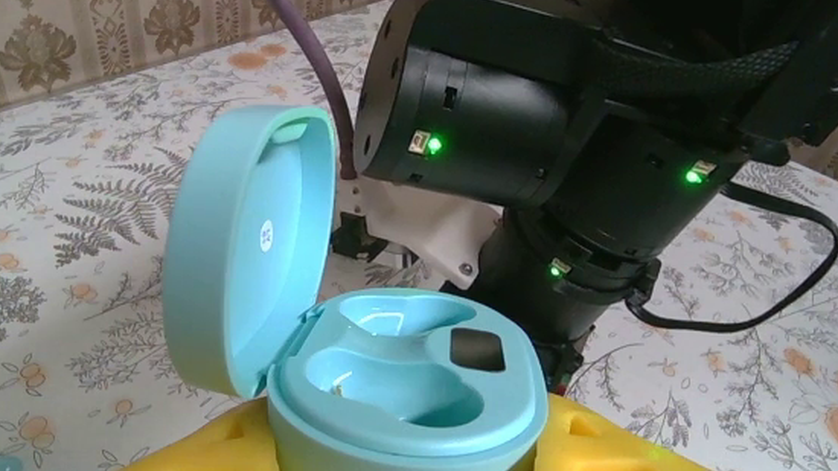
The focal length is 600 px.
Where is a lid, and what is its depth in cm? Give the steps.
Pixel: (244, 156)
Endpoints: (220, 390), (273, 107)
Size in the image = sqrt((273 - 220)**2 + (390 - 107)**2) = 288 px
Actual size ~ 3.7 cm
Depth = focal length * actual size / size in the image = 600 * 3.7 / 288 = 7.7 cm
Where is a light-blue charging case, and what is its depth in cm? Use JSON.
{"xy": [407, 430], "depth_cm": 7.0}
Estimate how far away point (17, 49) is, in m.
0.530
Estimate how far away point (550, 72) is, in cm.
16.9
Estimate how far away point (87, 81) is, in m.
0.594
